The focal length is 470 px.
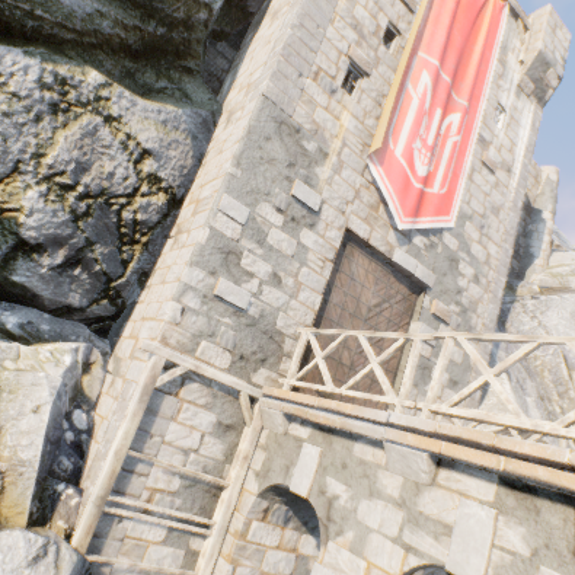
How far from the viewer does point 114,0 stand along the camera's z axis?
889 centimetres

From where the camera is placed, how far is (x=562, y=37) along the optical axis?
15986 mm

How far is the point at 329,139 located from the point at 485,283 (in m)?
6.39

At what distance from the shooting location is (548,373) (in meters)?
15.9

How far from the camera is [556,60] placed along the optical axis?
15.6 m

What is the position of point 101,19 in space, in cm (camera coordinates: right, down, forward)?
(-354, -504, 860)

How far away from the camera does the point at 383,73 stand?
11439 mm

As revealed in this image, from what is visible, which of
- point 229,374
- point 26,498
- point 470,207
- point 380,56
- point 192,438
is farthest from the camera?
point 470,207

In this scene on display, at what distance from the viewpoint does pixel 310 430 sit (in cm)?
760

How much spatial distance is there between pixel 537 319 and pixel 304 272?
11.5 metres

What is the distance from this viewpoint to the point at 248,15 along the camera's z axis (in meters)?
12.4

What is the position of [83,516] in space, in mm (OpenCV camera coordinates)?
(-3058, 3414, 6701)

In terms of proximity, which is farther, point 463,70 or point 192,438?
point 463,70

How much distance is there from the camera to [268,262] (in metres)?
9.11

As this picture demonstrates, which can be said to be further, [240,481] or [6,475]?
[240,481]

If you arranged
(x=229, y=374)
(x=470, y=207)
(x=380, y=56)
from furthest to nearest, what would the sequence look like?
(x=470, y=207) → (x=380, y=56) → (x=229, y=374)

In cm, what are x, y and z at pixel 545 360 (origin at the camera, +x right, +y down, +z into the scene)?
(852, 245, 1620)

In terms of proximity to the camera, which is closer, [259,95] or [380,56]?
[259,95]

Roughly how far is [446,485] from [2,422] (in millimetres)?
6222

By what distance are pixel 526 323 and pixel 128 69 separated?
15003 mm

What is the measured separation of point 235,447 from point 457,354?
22.5 ft

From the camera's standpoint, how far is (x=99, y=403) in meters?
8.39

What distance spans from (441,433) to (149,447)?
180 inches
